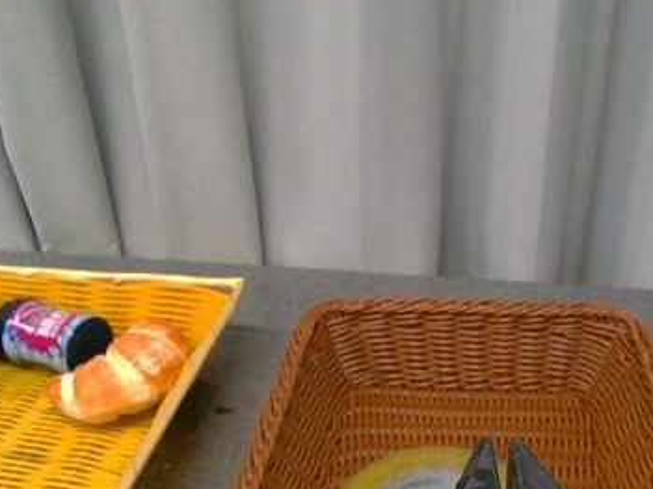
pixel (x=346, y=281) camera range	70.3 centimeters
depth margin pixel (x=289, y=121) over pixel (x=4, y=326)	10.1 centimeters
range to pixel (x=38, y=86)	67.4 centimeters
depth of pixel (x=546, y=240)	67.1 centimeters
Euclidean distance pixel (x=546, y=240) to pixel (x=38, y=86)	46.6 centimeters
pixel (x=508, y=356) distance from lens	51.8 centimeters
